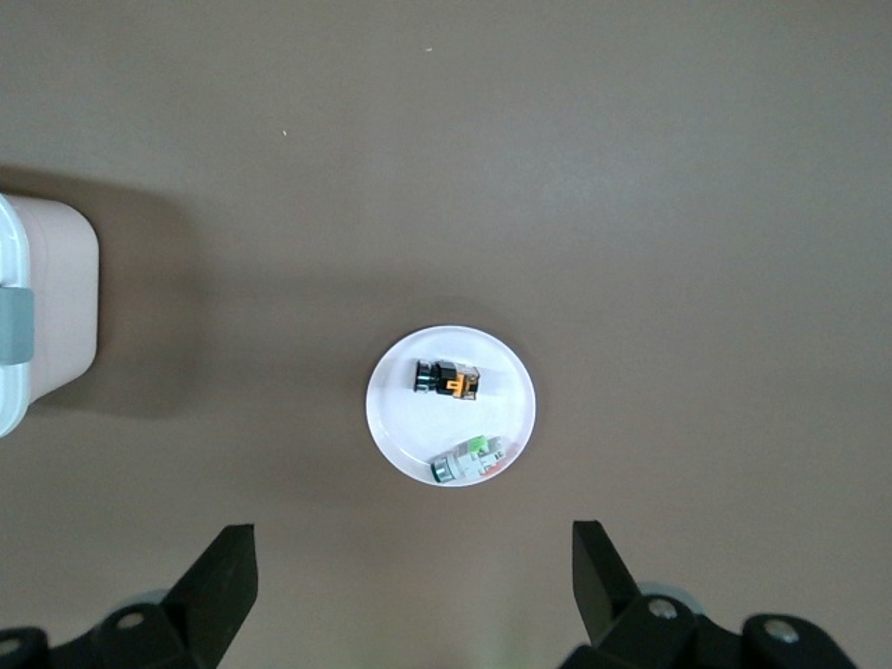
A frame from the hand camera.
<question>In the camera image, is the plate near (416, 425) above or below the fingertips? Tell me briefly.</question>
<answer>The plate near (416, 425) appears above the fingertips in the camera image.</answer>
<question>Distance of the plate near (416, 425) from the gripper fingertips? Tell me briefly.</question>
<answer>I'd put it at 449 mm.</answer>
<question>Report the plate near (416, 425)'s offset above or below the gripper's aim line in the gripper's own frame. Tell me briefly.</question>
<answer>Move 92 mm down.</answer>
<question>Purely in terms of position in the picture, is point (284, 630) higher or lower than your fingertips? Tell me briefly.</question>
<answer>Point (284, 630) is lower in the picture.</answer>
